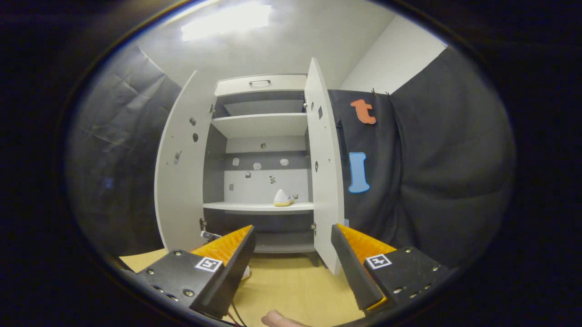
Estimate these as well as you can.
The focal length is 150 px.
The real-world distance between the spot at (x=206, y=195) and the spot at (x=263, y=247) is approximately 36.5 centimetres.
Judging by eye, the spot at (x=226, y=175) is 82.3 centimetres from the camera.
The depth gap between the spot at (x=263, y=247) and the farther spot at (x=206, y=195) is 9.3 centimetres.
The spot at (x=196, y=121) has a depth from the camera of 46.4 centimetres.
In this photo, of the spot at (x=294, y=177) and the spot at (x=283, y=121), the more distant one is the spot at (x=294, y=177).
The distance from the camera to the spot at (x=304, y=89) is 64.1 centimetres.
